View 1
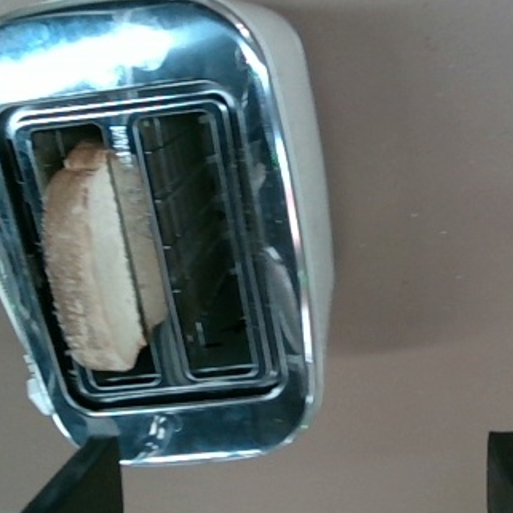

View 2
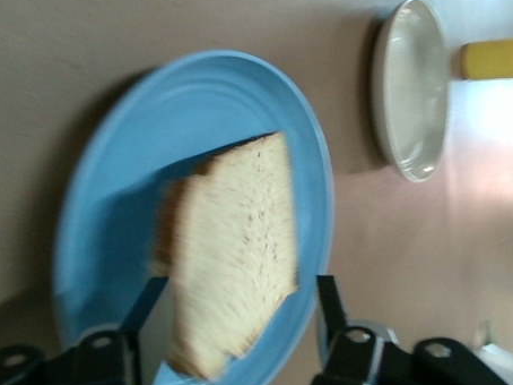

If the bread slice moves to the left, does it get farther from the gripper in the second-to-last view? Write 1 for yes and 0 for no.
1
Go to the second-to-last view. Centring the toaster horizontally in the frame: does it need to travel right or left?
right
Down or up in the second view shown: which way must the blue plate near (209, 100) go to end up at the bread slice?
down
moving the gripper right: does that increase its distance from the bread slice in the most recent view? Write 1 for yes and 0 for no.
1
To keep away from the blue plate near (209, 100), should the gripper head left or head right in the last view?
right
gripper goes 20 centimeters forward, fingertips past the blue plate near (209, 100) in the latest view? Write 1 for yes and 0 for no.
1
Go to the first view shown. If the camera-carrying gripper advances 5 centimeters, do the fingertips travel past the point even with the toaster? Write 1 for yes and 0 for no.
0
